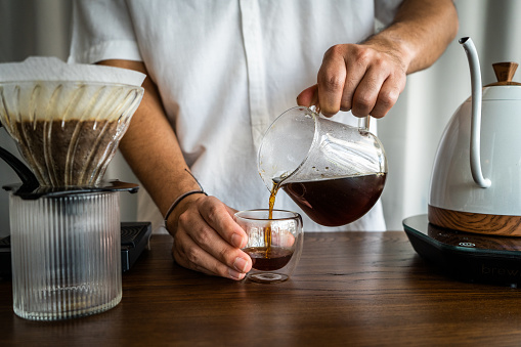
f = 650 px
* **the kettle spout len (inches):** 5.5
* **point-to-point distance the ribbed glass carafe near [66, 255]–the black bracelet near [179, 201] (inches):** 8.5
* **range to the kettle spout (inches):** 24.1
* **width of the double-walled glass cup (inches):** 2.7
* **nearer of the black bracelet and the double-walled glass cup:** double-walled glass cup
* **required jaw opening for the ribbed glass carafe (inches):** 3.4
